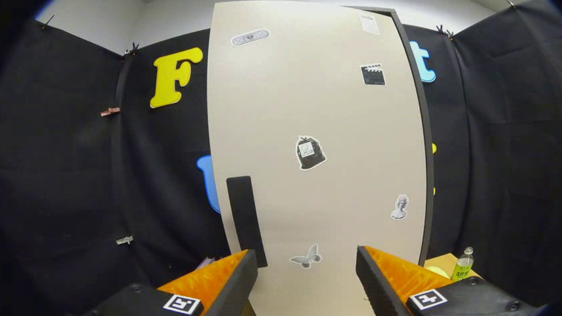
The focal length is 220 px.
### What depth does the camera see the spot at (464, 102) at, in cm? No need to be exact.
Approx. 74 cm.

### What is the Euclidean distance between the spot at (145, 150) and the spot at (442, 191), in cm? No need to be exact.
Approx. 132 cm.

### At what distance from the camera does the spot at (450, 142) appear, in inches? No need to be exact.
Approx. 30 in.

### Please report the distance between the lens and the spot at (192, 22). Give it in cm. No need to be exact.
Approx. 78 cm.

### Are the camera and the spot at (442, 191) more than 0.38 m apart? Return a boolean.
True

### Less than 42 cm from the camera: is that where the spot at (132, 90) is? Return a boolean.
False

